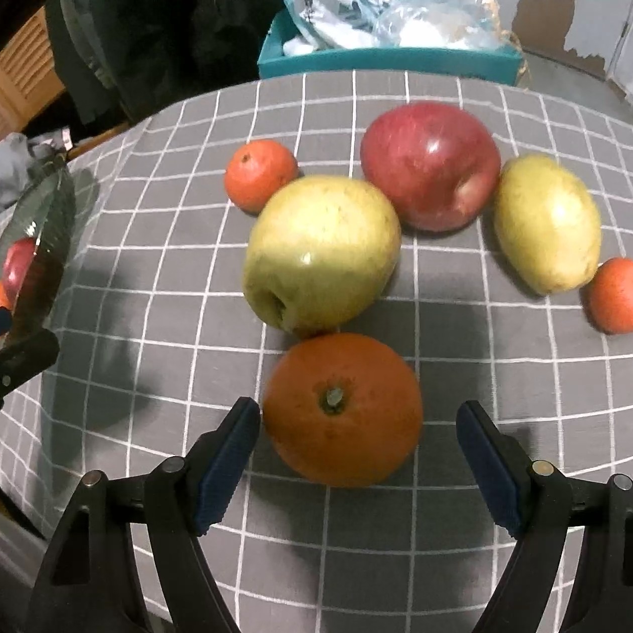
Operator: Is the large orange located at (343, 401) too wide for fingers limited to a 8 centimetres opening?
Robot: No.
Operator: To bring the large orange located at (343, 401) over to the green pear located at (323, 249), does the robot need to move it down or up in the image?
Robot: up
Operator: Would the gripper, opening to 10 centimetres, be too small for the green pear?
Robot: No.
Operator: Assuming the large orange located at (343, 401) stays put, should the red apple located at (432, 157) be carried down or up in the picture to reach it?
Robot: down
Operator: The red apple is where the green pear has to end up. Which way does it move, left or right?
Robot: right
